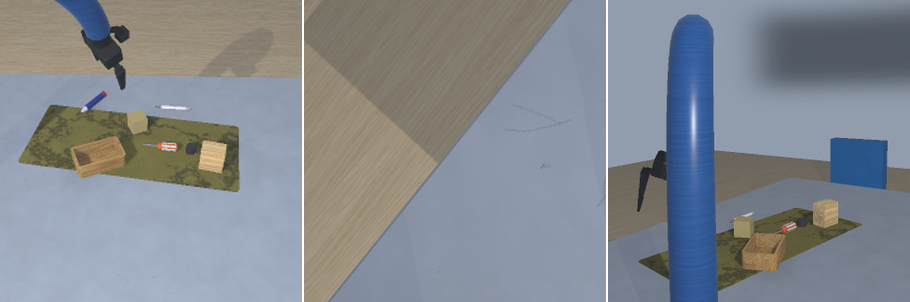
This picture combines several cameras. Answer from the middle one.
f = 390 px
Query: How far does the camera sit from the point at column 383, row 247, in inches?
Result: approximately 6.9in
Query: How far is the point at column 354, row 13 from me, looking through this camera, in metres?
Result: approximately 1.163m
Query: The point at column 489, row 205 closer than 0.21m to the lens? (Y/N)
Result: Y
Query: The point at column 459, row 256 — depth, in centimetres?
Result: approximately 16.2cm
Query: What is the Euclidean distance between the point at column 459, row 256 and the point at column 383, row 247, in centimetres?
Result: approximately 3.5cm
